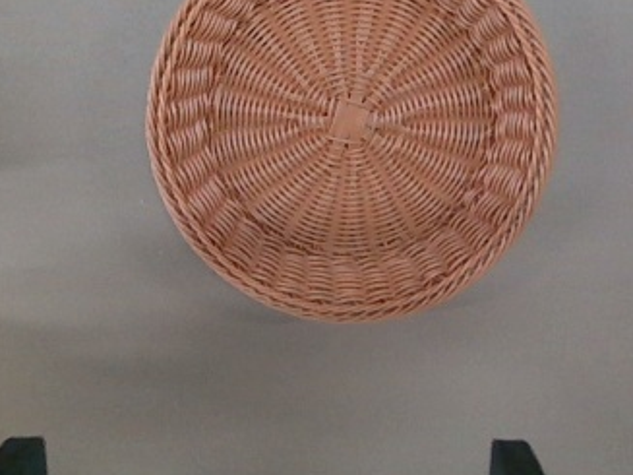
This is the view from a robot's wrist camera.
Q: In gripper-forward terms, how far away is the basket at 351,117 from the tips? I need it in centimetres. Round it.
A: 43
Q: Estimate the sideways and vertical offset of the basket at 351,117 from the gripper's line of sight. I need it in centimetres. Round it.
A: right: 3; up: 5
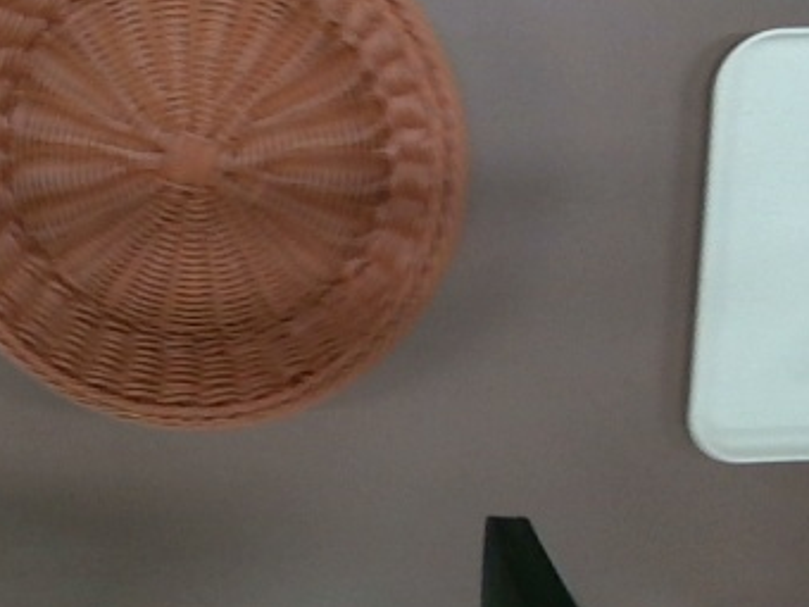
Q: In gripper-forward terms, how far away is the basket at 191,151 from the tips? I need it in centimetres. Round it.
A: 38
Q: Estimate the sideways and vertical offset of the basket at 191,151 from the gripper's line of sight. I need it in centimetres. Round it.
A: left: 4; up: 4
